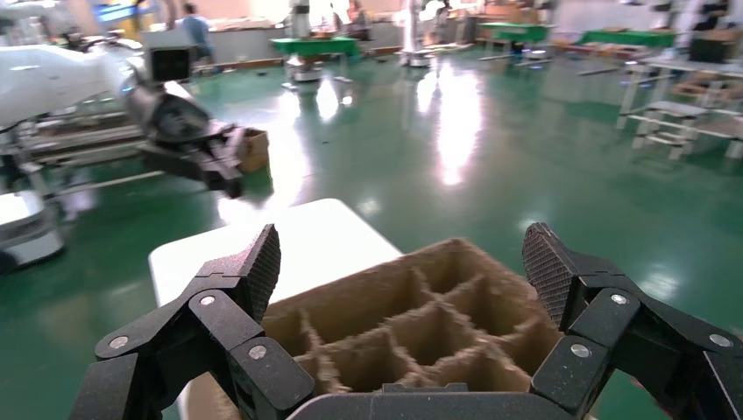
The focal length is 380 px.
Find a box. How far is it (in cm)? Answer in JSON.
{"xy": [254, 148], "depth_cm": 326.4}
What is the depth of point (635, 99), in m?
5.194
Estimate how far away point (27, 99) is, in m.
0.547
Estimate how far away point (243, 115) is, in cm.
471.7
